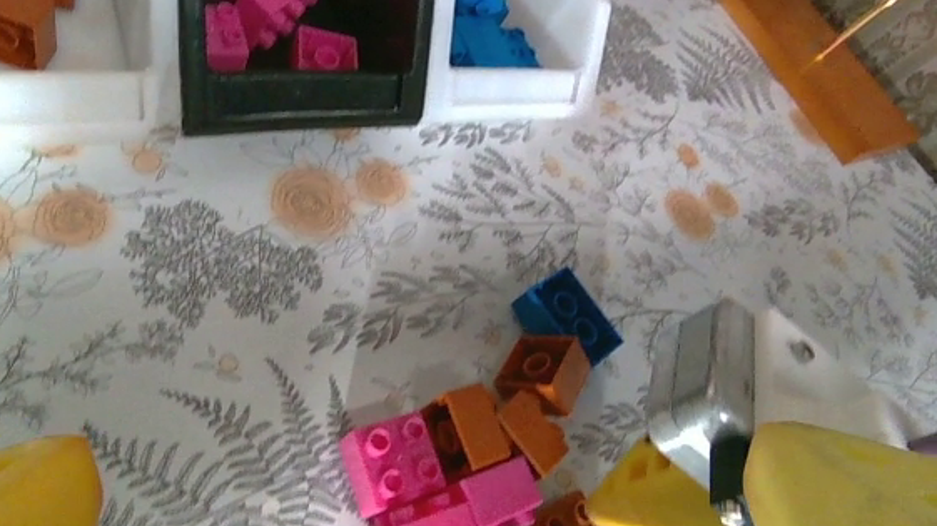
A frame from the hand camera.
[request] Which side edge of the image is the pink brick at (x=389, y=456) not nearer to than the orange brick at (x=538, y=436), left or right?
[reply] right
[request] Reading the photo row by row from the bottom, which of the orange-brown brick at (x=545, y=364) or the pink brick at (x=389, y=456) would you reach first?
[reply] the pink brick
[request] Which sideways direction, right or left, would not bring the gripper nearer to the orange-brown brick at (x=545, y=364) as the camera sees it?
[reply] left
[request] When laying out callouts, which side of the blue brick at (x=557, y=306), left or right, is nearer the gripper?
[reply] left
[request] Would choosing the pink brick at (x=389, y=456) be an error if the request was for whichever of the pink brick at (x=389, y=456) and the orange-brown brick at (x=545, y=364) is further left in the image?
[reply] no
